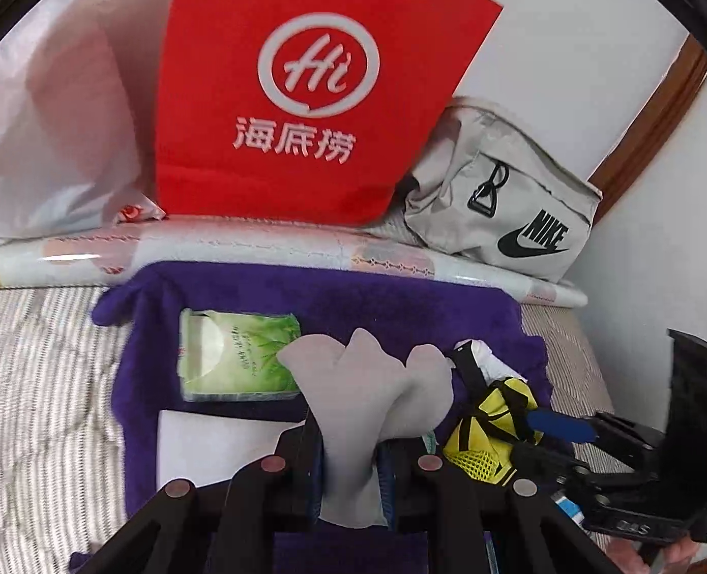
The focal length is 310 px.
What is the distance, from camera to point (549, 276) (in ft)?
1.29

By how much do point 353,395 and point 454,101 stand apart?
313 mm

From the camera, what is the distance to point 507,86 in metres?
0.33

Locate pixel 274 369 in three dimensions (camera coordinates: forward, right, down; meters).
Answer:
(0.173, -0.046, 0.048)

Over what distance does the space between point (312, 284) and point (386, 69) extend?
0.571ft

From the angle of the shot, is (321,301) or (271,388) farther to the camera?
(321,301)

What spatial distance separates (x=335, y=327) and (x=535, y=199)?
0.27m

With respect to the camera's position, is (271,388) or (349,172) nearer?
(271,388)

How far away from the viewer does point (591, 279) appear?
21.19 inches

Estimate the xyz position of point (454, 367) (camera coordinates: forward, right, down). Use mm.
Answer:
(255, 88, 69)

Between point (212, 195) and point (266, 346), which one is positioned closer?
point (266, 346)

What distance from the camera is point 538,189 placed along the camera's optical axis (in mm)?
307

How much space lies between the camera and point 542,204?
12.41 inches

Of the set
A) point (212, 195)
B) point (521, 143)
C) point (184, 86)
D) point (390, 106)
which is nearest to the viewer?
point (184, 86)

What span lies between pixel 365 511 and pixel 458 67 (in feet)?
0.94

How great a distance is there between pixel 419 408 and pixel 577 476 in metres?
0.13

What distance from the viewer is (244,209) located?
26.6cm

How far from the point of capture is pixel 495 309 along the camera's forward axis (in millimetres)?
293

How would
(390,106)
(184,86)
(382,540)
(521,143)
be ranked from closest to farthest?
1. (382,540)
2. (184,86)
3. (390,106)
4. (521,143)

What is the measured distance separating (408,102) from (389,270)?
143 mm

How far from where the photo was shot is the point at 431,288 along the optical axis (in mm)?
270

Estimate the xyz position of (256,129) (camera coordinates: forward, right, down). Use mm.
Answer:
(210, -73, -122)

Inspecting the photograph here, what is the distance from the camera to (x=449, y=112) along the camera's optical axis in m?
0.28
